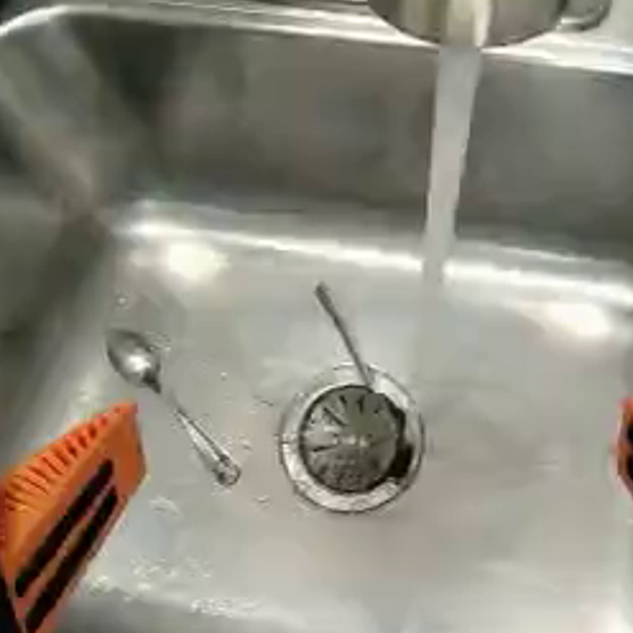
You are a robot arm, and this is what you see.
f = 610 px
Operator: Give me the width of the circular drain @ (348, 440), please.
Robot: 11.1 cm.
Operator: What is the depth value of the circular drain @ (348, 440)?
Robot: 48.4 cm.
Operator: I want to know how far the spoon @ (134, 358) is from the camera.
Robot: 49.0 cm.
